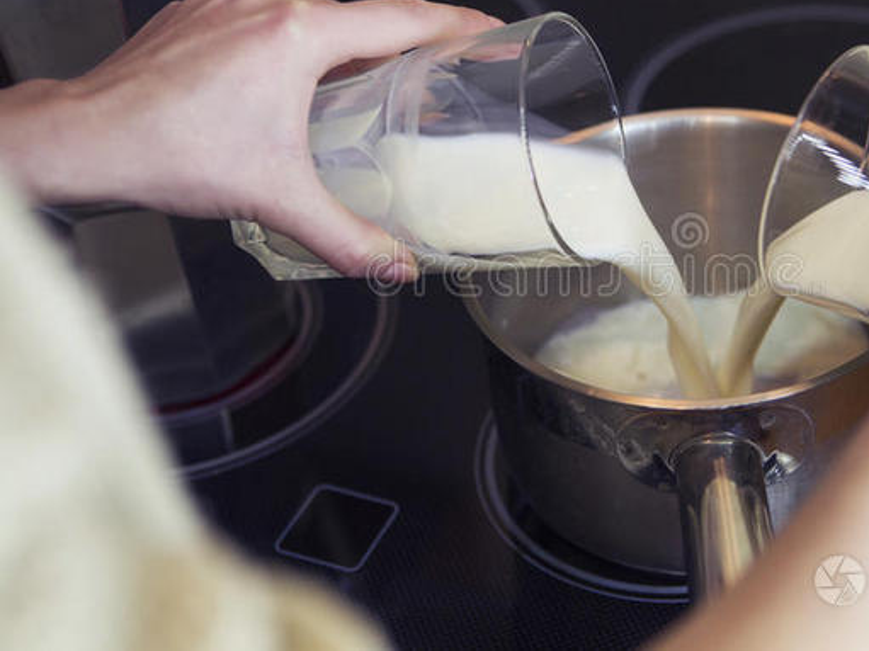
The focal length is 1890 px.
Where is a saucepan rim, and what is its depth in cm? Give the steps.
Pixel: (684, 403)
Endpoints: (572, 390), (837, 135)
Size in pixels = √((837 − 572)² + (390 − 135)²) = 368 px
Real size ≈ 12.7 cm
Distance = focal length × real size / size in pixels = 1890 × 12.7 / 368 = 65.2 cm
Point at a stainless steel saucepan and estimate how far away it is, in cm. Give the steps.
Pixel: (669, 442)
Endpoints: (652, 568), (692, 109)
Size in pixels = √((692 − 652)² + (568 − 109)²) = 461 px
Real size ≈ 16.3 cm
Distance = focal length × real size / size in pixels = 1890 × 16.3 / 461 = 66.8 cm
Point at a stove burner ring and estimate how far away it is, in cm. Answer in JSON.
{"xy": [808, 16], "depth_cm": 96.1}
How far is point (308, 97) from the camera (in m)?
0.66
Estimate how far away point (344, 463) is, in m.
0.75
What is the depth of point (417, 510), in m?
0.72
